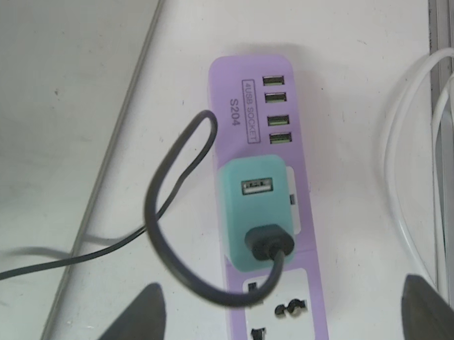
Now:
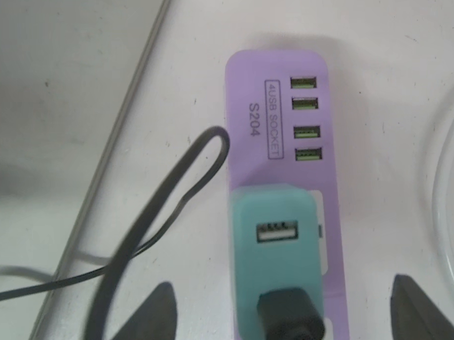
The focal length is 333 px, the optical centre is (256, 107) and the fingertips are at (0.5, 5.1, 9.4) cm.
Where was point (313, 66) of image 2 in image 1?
[281, 67]
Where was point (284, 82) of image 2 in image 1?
[258, 80]
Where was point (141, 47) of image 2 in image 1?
[136, 58]
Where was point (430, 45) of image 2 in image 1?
[377, 47]
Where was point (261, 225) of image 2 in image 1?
[244, 182]
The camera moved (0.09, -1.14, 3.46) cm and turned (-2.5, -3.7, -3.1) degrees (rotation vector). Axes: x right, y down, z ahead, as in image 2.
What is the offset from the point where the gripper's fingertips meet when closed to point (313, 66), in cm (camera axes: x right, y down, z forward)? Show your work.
Same point in image 1: (281, 67)
Lens distortion: small
Without the rotation = (281, 67) rotated by (2.5, 3.7, 3.1) degrees = (306, 54)
Parallax in y = 54 - 66 = -12 px
Pixels from centre = 54 - 107 = -53 px
Depth = (focal length · move down - pixels from centre · move ahead) / parallax = (333 · (-1.14) - (-53) · 3.46) / (-12) = (-379.62 - (-183.38)) / (-12) = -196.24 / (-12) = 16.4 cm
Right of the camera = (x - centre x) · depth / focal length = (313 - 256) · 16.4 / 333 = 2.8 cm
Down from the camera = (y - centre y) · depth / focal length = (66 - 107) · 16.4 / 333 = -2.0 cm
From the fingertips = (right, down, depth) - fingertips = (2.8, -2.0, 16.4) - (0.5, 5.1, 9.4) = (2.3, -7.1, 7.0) cm
Between the fingers? no
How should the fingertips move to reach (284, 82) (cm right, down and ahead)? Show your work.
Same point in image 1: (258, 80)
Lens distortion: small
Without the rotation = (258, 80) rotated by (2.5, 3.7, 3.1) degrees = (281, 66)
Parallax in y = 66 - 82 = -16 px
Pixels from centre = 66 - 107 = -41 px
Depth = (focal length · move down - pixels from centre · move ahead) / parallax = (333 · (-1.14) - (-41) · 3.46) / (-16) = (-379.62 - (-141.86)) / (-16) = -237.76 / (-16) = 14.9 cm
Right of the camera = (x - centre x) · depth / focal length = (284 - 256) · 14.9 / 333 = 1.3 cm
Down from the camera = (y - centre y) · depth / focal length = (82 - 107) · 14.9 / 333 = -1.1 cm
From the fingertips = (right, down, depth) - fingertips = (1.3, -1.1, 14.9) - (0.5, 5.1, 9.4) = (0.8, -6.2, 5.5) cm
Between the fingers? no
